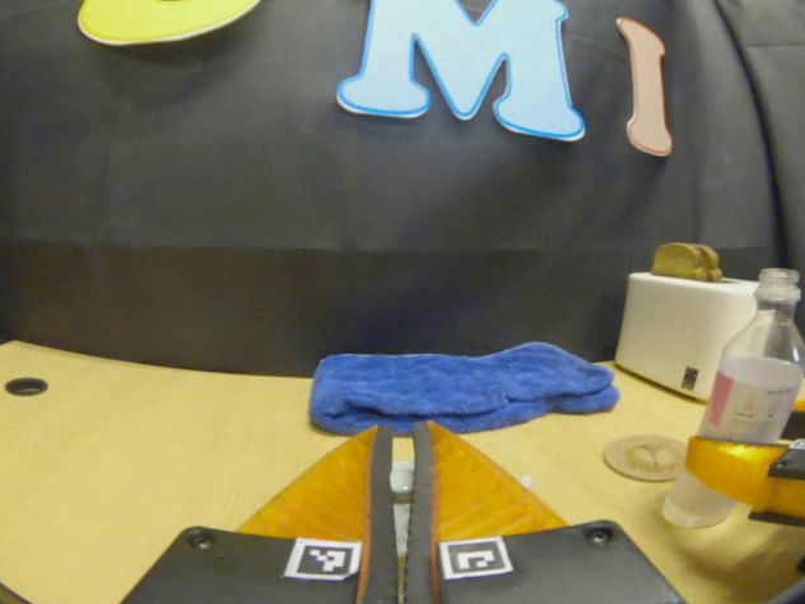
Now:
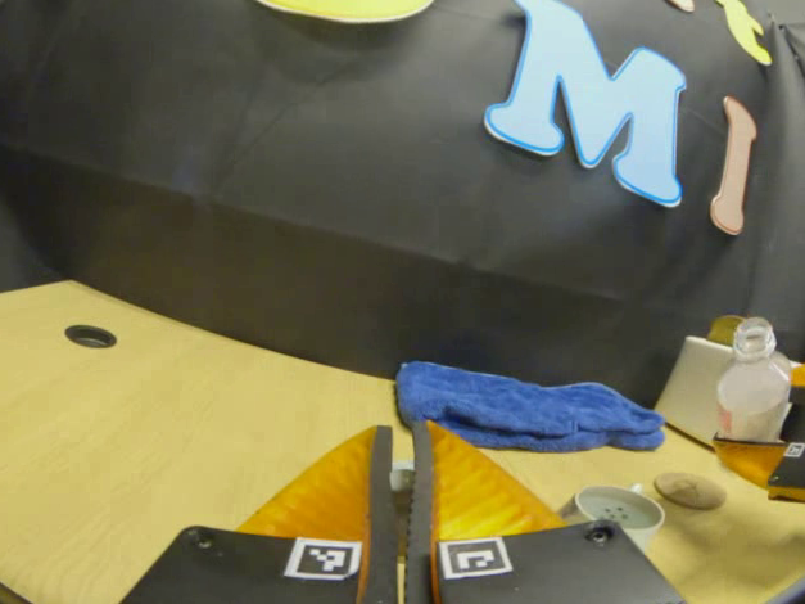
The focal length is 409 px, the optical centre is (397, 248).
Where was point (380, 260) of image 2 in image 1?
[266, 262]
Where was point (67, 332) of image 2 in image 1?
[7, 386]
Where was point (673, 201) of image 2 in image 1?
[575, 133]
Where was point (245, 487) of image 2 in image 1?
[143, 504]
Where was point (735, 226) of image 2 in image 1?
[661, 147]
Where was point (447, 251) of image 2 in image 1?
[331, 239]
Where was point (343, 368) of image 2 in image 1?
[261, 374]
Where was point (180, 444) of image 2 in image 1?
[93, 471]
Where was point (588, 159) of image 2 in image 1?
[464, 111]
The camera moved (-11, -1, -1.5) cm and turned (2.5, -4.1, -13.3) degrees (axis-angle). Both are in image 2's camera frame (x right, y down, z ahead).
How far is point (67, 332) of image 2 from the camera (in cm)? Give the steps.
Same point in image 1: (7, 386)
Lens distortion: too large to triangulate
Depth ~ 32.2 cm
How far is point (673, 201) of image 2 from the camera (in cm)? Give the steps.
Same point in image 1: (575, 133)
Lens distortion: too large to triangulate
Depth ~ 59.2 cm
